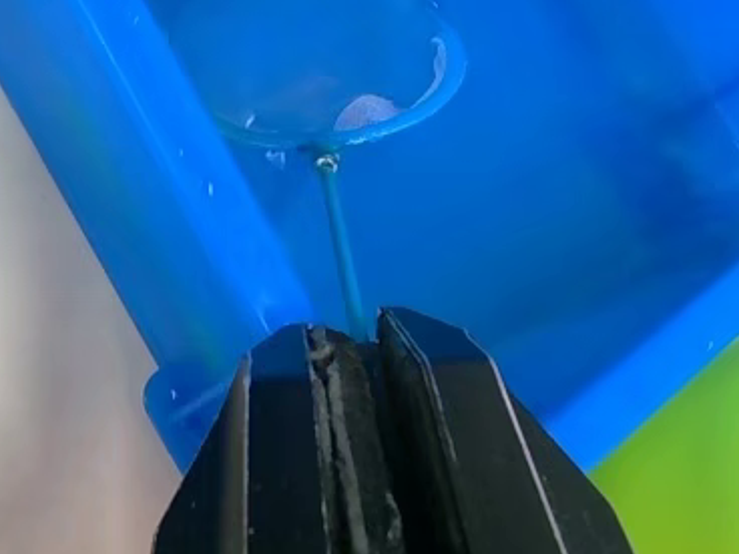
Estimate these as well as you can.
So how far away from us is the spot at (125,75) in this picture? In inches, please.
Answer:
About 4.1 inches.
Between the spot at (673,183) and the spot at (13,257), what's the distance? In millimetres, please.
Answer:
About 195 millimetres.
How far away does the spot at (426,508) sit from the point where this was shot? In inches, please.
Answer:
About 2.5 inches.
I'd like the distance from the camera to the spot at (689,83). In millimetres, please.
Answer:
About 267 millimetres.
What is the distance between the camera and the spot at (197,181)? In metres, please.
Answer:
About 0.104 metres.
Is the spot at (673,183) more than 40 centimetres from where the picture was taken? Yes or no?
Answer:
No.
